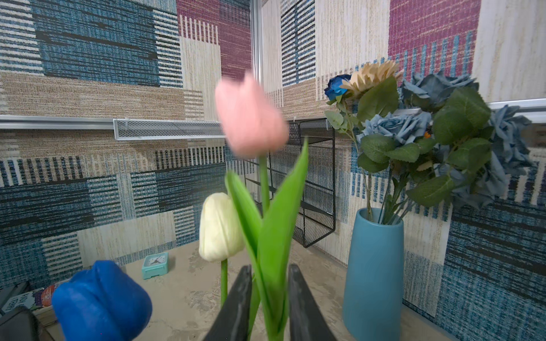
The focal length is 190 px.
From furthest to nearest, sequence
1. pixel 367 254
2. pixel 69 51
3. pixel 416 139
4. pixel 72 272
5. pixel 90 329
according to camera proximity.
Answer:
pixel 72 272, pixel 69 51, pixel 367 254, pixel 416 139, pixel 90 329

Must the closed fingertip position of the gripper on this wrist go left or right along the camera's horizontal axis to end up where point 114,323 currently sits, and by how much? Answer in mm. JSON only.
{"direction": "left", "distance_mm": 74}

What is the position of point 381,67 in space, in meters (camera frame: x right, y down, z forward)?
(0.181, -0.153, 0.312)

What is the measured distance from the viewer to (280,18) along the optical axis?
2.165ft

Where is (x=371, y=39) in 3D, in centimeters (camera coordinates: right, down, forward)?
(22.7, -27.0, 43.0)

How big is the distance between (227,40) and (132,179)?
574mm

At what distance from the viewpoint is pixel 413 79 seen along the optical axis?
0.270 metres

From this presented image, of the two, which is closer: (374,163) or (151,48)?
(374,163)

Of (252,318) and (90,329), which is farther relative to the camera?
(252,318)

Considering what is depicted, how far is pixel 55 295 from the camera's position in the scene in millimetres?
89

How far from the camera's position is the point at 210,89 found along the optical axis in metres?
0.718

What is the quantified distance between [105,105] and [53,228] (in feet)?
1.146

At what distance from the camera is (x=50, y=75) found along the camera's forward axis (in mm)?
487

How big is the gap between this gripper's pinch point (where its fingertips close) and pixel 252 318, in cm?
5.9

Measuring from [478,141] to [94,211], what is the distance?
84.5cm

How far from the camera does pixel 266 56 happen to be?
0.757 m

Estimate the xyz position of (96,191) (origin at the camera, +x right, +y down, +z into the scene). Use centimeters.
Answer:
(-51.7, 6.5, 57.2)

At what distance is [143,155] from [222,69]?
0.404 metres

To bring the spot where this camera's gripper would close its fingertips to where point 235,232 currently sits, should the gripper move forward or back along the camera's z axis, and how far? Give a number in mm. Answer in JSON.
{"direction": "forward", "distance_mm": 34}

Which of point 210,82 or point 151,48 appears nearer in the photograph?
point 151,48

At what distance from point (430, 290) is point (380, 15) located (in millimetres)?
554

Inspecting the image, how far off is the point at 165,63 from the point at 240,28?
1.043 feet

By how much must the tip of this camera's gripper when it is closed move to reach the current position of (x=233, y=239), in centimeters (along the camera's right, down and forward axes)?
(-2.3, -0.6, 3.2)

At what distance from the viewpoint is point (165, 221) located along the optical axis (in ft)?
2.259

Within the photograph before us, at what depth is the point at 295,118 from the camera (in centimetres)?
67.3

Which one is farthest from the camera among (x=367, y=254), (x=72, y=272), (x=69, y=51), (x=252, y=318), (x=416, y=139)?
(x=72, y=272)

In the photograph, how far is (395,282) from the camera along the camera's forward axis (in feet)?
1.015
